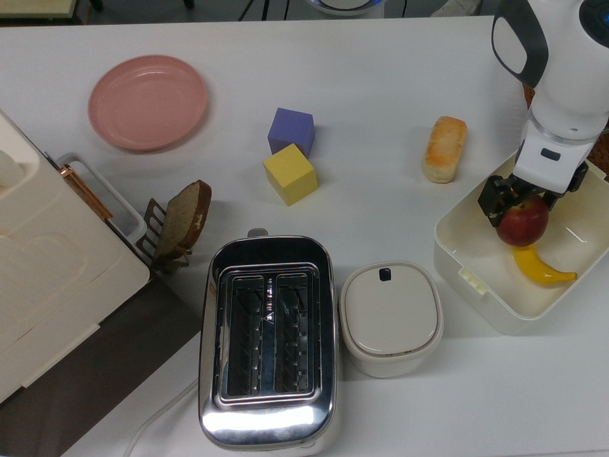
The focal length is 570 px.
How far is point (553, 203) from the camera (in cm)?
83.0
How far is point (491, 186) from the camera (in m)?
0.751
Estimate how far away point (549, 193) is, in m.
0.834
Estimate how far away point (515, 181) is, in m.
0.750
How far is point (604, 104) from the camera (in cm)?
58.8
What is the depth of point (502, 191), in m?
0.740
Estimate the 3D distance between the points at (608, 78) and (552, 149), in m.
0.116
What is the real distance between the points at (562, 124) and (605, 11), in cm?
12.3
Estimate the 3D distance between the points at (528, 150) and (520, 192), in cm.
12.5
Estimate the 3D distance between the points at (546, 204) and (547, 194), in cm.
1.6
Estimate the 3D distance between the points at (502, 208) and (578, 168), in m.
0.116
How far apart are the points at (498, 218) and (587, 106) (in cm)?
25.1
